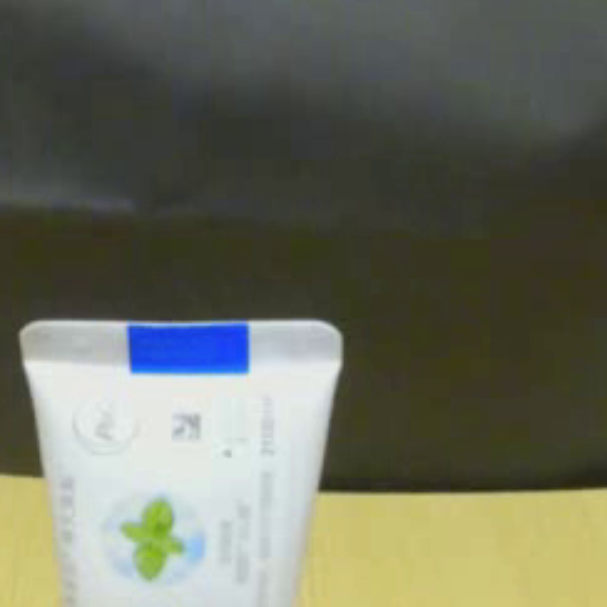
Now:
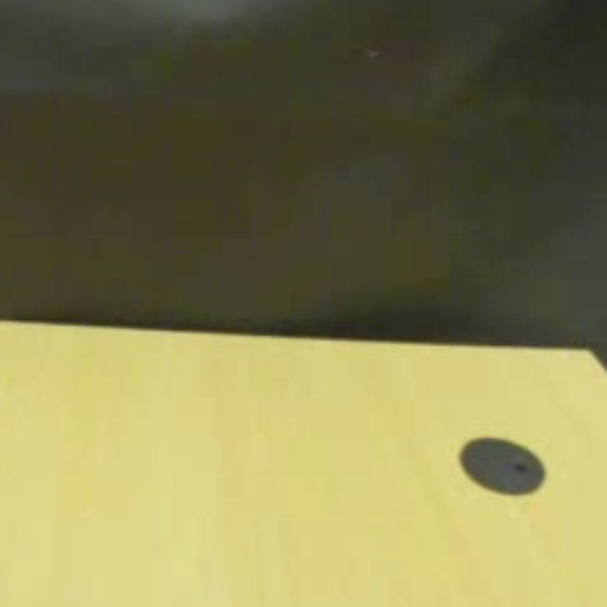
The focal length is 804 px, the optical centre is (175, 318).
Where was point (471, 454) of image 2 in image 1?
out of view
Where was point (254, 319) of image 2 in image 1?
[543, 469]
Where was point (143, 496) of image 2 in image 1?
out of view
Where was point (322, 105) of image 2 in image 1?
out of view
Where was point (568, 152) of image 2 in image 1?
out of view
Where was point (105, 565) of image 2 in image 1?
out of view
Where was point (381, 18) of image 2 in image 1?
out of view
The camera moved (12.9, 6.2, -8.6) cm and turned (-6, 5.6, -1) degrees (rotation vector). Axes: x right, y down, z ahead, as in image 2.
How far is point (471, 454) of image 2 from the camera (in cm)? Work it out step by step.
Match in image 1: out of view, so can't triangulate
Depth by eye ≈ 47.9 cm
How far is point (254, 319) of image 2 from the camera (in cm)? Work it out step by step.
Match in image 1: (543, 469)
Lens distortion: too large to triangulate
Depth by eye ≈ 58.8 cm
